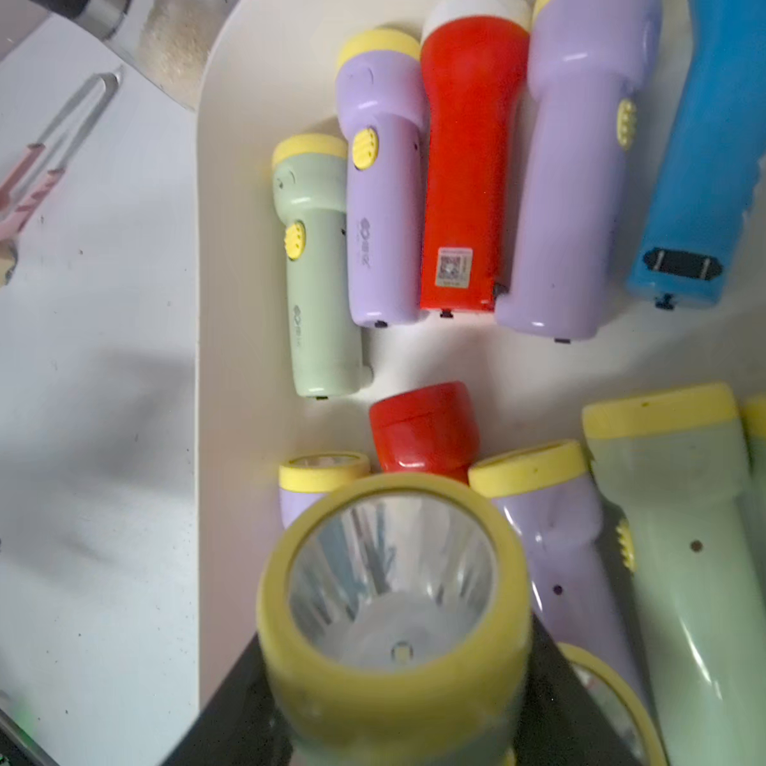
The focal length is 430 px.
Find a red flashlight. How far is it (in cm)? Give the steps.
Position in the image: (424, 424)
Edges: (377, 451), (477, 428)
Size in the image = sqrt((477 - 377)^2 + (451 - 428)^2) = 103 px
Physical size: about 4.5 cm
Depth = focal length * physical size / size in the image = 430 * 4.5 / 103 = 18.8 cm
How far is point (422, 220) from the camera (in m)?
0.20
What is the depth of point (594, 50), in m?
0.15
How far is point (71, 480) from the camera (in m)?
0.40
